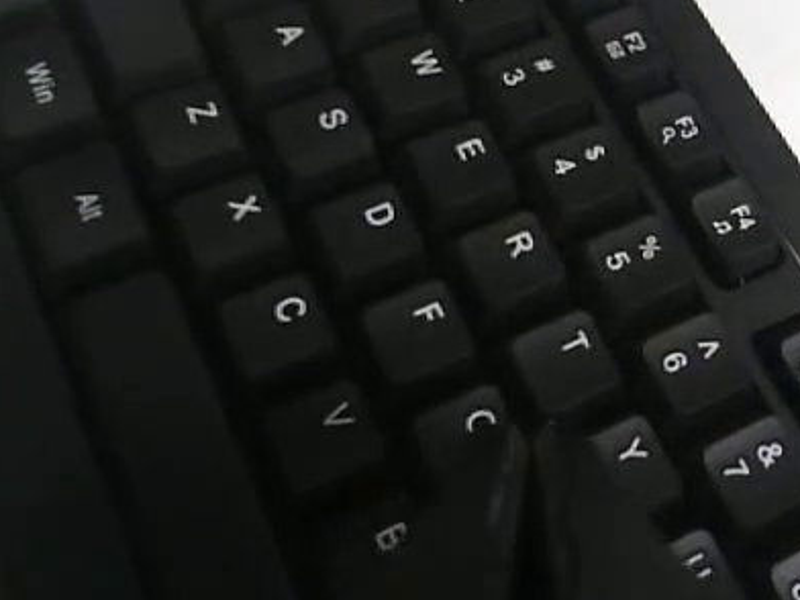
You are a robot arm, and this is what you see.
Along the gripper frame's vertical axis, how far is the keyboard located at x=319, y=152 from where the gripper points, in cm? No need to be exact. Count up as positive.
3
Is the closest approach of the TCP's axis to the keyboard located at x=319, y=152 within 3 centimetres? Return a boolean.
False
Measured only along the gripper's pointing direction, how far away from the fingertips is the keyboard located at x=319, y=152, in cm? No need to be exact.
6
